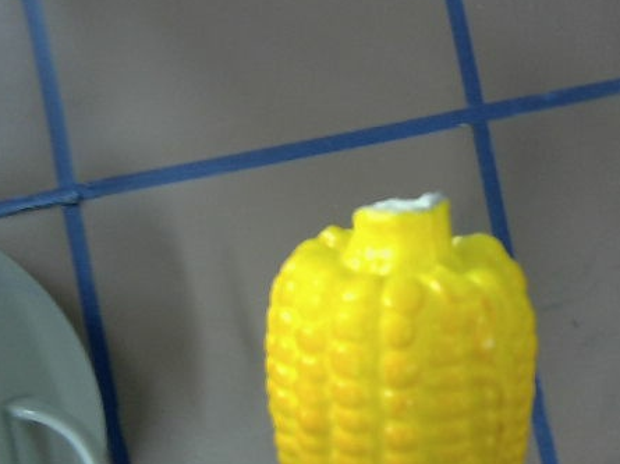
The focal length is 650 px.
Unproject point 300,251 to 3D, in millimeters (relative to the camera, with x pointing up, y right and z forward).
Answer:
(-3, -2, 111)

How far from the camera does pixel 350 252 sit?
10.4cm

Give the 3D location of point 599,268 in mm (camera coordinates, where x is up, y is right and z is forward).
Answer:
(-21, 170, 372)

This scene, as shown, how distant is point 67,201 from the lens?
0.382 m

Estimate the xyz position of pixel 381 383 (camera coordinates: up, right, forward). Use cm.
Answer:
(-2.3, 1.1, 9.6)

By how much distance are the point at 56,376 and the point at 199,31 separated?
0.681ft

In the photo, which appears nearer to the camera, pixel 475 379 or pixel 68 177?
pixel 475 379

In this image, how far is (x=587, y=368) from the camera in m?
0.369

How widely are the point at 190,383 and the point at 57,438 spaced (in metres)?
0.102

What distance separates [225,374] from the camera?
1.226ft

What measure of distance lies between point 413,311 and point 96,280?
316 millimetres

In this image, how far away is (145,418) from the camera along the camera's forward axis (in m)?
0.373

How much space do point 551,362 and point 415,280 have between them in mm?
307

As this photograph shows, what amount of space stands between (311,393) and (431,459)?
0.021 m

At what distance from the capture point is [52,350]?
31.3 centimetres

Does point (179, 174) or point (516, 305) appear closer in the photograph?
point (516, 305)

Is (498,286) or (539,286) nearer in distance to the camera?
(498,286)

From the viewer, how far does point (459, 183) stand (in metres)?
0.378

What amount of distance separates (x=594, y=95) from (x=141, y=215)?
0.273 meters

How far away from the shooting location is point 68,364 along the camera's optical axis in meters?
0.321

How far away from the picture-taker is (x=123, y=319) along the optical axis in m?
0.377
